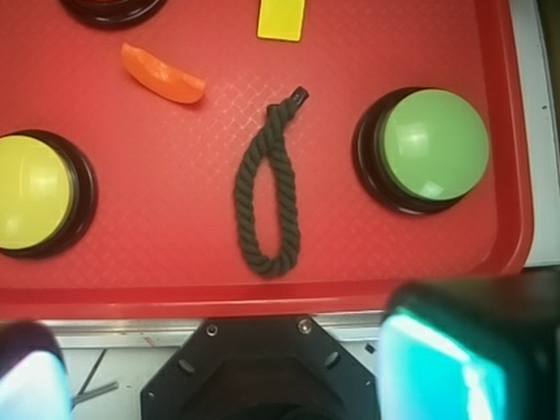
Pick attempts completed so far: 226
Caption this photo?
A looped dark rope lies among colourful round buttons and a few small items.
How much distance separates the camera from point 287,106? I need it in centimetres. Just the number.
29.2
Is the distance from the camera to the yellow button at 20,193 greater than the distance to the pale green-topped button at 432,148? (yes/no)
No.
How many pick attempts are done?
226 pick attempts have been completed.
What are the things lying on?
They are on a red tray with a raised rim.
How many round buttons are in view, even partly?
There are three round buttons, one of them mostly cut off at the top.
